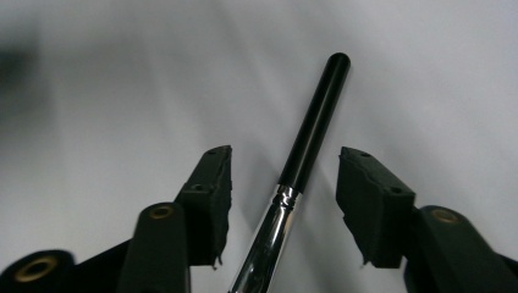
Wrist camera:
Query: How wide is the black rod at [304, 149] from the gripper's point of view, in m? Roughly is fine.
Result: 0.01 m
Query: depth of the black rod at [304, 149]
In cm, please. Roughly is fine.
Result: 12 cm
